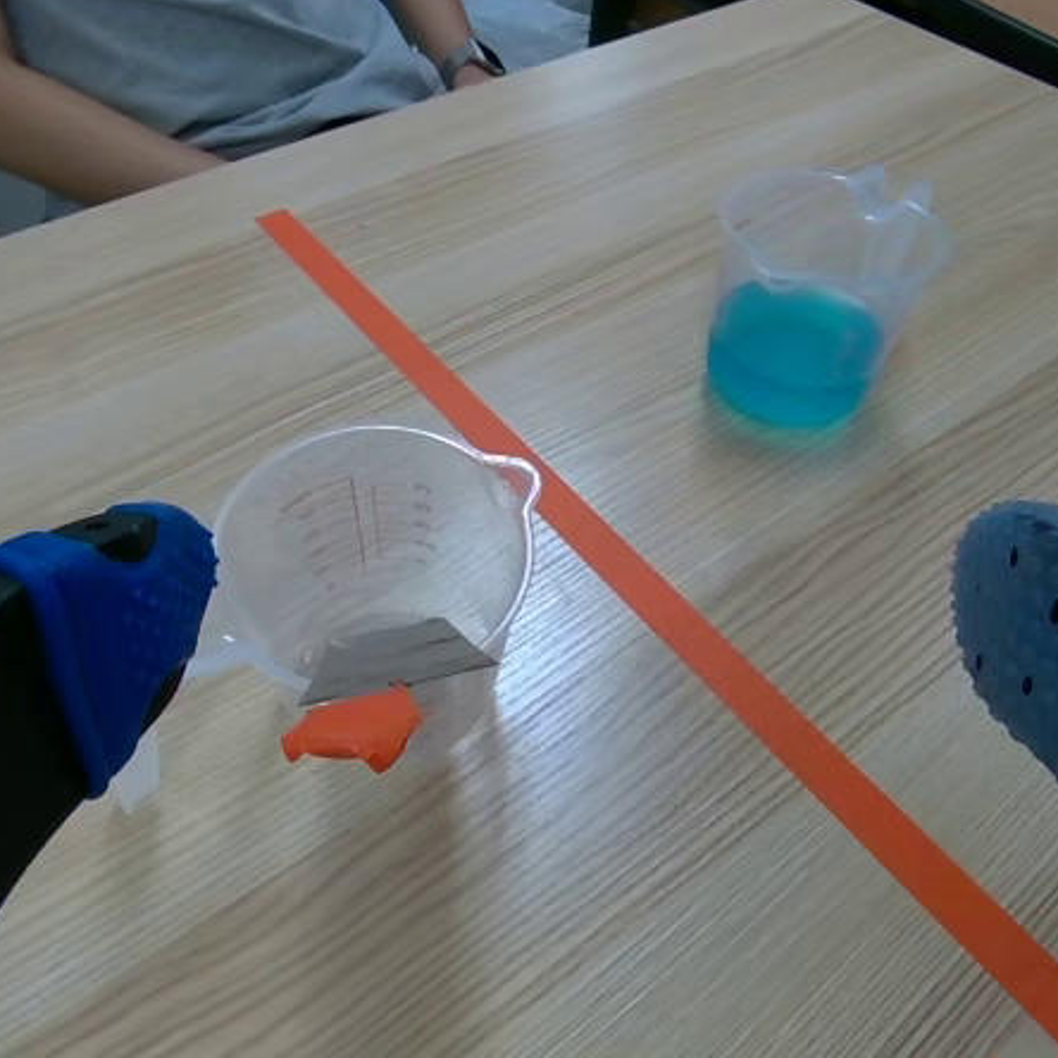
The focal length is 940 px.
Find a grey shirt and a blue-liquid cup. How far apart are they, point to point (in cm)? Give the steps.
Grey shirt: at (234, 32), depth ~ 76.2 cm
Blue-liquid cup: at (832, 253), depth ~ 43.5 cm
Gap across the image ~ 46.3 cm
Depth gap = 76.2 - 43.5 = 32.7 cm
Distance = sqrt(gap across the image**2 + depth gap**2) = sqrt(46.3**2 + 32.7**2) = 56.7 cm
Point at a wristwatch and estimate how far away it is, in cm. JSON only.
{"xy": [473, 51], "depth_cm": 95.0}
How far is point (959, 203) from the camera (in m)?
0.560
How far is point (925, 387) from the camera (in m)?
0.452
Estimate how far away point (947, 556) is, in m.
0.385
